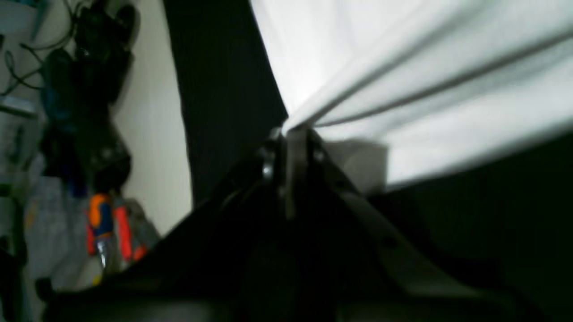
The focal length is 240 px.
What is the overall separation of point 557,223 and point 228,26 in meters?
0.29

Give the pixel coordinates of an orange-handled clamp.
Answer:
(105, 228)

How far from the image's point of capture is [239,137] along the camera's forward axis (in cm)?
23.7

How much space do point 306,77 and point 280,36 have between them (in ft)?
0.16

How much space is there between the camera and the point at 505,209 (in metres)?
0.13

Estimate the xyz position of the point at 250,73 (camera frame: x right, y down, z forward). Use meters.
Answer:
(-0.039, -0.087, 0.232)

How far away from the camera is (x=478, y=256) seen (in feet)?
0.43

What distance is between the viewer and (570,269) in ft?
0.36

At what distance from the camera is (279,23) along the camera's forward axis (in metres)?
0.21

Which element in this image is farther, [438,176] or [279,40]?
[279,40]

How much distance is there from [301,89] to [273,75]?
0.114ft

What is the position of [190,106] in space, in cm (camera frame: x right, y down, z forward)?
(-12.1, -6.8, 28.9)

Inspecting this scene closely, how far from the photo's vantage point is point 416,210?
147mm

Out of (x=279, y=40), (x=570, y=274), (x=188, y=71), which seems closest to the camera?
(x=570, y=274)

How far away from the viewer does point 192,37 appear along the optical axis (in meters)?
0.29

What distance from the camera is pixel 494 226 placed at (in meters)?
0.13

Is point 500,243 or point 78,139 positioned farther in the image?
point 78,139
